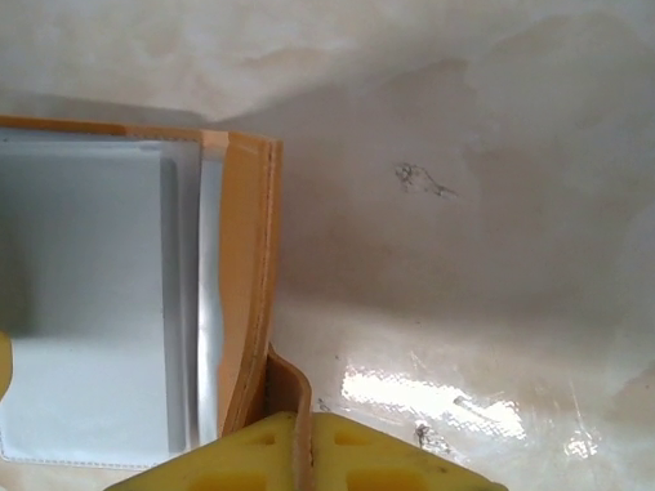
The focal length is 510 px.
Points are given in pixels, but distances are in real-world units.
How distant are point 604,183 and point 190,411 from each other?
12.5cm

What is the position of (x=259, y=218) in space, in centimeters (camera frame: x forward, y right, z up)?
(12.2, -1.6, 0.7)

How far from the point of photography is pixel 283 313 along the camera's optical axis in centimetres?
14.5

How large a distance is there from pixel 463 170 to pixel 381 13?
1.74 inches

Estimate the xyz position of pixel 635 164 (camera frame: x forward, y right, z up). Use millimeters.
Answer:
(121, 72, 19)

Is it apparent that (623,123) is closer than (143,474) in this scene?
No

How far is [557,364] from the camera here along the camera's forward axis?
5.19 inches

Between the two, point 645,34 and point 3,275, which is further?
point 3,275

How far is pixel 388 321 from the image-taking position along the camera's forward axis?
0.139m

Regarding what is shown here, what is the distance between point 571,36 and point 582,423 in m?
0.096

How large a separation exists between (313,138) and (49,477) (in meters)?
0.151

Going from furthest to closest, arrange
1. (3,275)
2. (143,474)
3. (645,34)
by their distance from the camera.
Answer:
1. (3,275)
2. (645,34)
3. (143,474)

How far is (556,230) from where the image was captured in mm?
127

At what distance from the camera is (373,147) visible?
0.132 meters

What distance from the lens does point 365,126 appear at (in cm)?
13.2

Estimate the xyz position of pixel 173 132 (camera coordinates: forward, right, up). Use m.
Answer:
(0.143, -0.044, 0.032)

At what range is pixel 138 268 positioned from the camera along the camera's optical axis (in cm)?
13.5

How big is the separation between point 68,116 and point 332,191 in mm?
84

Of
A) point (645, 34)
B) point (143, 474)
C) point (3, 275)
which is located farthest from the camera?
point (3, 275)

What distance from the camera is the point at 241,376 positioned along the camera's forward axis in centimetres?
12.4

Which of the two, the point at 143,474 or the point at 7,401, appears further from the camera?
the point at 7,401

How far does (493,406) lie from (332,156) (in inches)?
3.13

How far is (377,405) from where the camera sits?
144 millimetres
